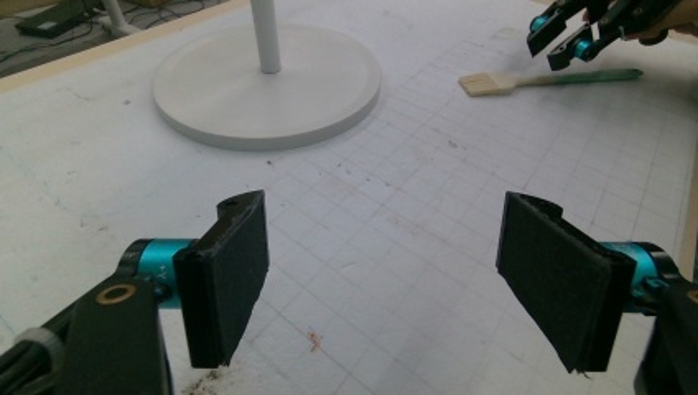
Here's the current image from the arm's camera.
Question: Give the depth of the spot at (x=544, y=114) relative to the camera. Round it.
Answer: approx. 13 inches

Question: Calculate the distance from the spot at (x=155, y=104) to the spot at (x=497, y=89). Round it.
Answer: approx. 12 inches

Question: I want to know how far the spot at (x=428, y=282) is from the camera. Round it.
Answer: approx. 8 inches

